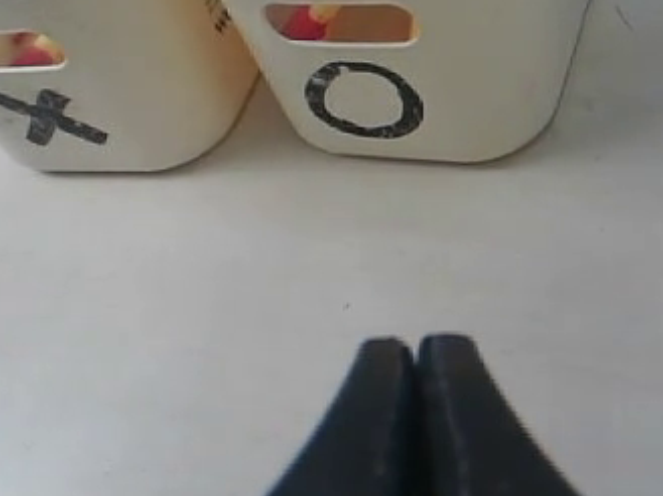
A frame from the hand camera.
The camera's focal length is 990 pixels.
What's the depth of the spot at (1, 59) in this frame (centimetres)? The spot at (1, 59) sits about 54.6 cm away.
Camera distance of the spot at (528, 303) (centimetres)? Approximately 45.6 cm.
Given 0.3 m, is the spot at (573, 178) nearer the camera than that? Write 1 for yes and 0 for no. 0
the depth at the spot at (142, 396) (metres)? The depth is 0.495 m.
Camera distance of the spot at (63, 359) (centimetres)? 52.6 cm or so.
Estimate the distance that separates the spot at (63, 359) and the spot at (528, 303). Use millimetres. Approximately 237 mm.
